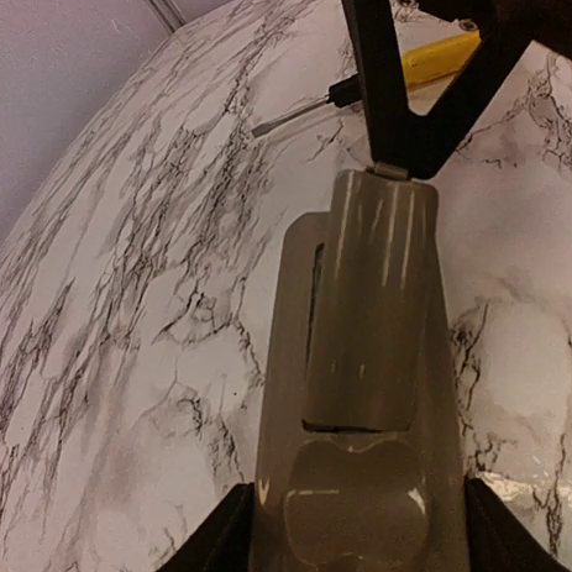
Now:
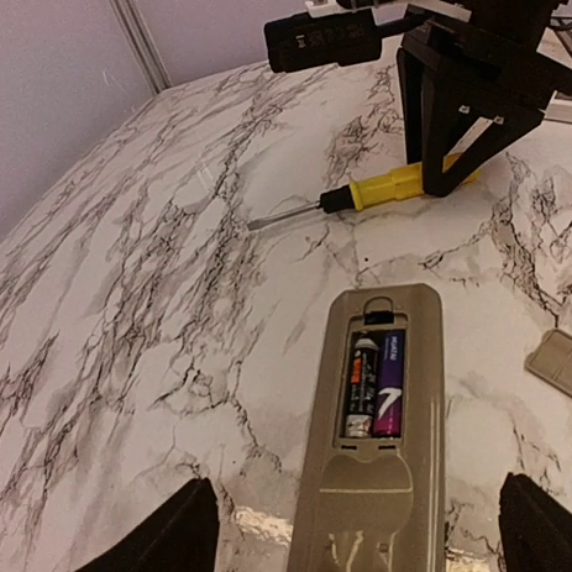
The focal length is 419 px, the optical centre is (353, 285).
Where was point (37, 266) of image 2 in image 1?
[58, 217]
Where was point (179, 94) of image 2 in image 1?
[194, 28]
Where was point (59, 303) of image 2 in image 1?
[77, 248]
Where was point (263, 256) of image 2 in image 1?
[272, 162]
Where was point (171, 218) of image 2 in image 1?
[181, 142]
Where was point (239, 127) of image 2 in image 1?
[250, 45]
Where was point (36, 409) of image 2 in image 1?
[53, 358]
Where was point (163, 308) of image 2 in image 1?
[170, 233]
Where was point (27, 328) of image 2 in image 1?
[48, 279]
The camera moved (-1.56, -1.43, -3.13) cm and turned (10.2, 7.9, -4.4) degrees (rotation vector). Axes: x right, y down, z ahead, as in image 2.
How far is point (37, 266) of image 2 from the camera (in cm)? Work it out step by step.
Match in image 1: (58, 217)
Lens distortion: too large to triangulate
Estimated depth ≈ 33.8 cm
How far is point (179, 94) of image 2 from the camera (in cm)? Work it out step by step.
Match in image 1: (194, 28)
Lens distortion: too large to triangulate
Estimated depth ≈ 62.8 cm
